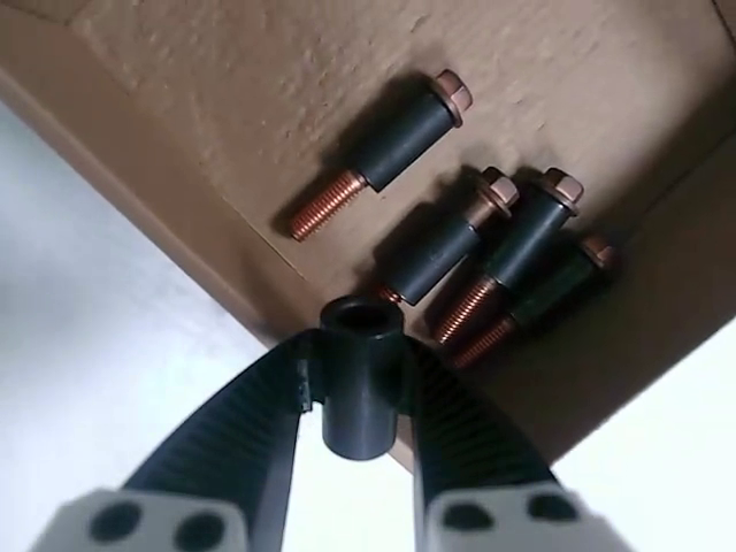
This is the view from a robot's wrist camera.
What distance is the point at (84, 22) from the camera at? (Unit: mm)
159
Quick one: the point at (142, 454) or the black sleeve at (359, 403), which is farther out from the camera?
point at (142, 454)
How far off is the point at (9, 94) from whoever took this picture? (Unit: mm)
118
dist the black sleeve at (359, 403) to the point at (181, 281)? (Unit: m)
0.095
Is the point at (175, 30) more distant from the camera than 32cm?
No.
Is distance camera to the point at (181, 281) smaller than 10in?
Yes.
